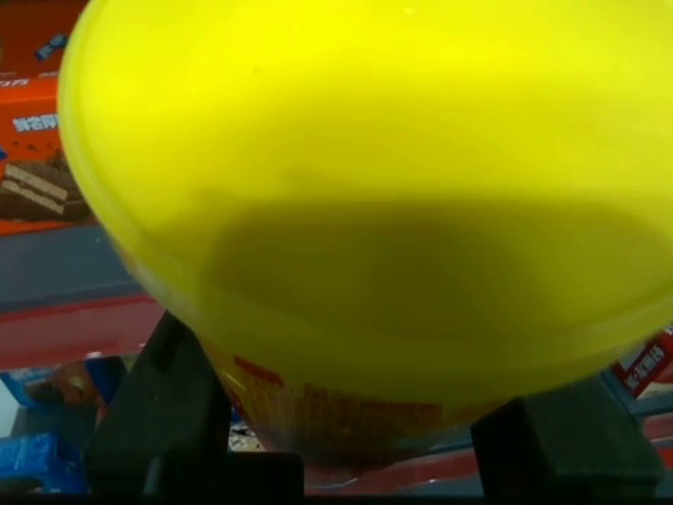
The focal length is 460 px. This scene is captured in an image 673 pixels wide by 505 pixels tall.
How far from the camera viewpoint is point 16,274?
27.9cm

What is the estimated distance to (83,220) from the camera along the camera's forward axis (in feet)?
1.01

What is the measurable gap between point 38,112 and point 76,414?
467 mm

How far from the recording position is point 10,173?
27.2 centimetres

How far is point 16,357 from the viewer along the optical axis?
26.2 cm

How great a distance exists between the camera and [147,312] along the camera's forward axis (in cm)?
27.3

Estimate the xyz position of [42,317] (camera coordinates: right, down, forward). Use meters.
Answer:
(-0.177, 0.040, 0.261)

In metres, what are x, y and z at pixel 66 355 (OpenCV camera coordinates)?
(-0.168, 0.064, 0.269)

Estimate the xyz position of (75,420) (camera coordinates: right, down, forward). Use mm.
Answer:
(-343, 220, 565)

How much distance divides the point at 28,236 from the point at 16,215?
0.055ft

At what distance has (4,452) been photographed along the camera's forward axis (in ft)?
1.59

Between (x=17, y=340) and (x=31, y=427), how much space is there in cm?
40.1

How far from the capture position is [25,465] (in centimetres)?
47.3

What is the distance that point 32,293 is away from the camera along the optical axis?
0.885 feet

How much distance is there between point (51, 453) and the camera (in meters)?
0.49
